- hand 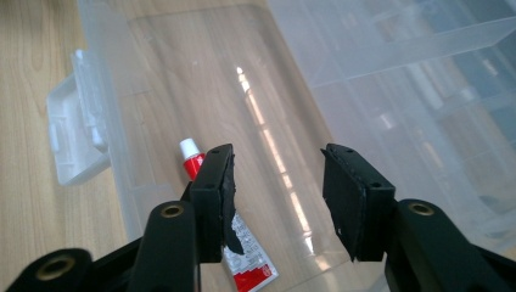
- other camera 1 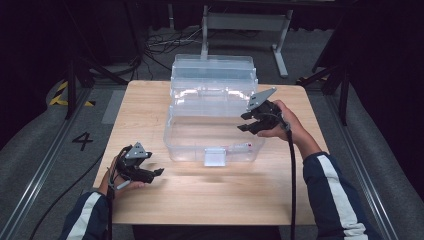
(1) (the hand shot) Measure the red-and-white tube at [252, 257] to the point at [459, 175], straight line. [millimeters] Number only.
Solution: 240
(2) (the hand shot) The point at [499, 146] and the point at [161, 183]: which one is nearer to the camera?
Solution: point at [161, 183]
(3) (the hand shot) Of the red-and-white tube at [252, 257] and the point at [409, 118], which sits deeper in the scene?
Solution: point at [409, 118]
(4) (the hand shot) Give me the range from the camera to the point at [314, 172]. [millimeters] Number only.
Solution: 257
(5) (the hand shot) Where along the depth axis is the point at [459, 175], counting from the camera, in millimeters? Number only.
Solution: 284
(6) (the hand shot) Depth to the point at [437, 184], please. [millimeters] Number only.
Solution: 276
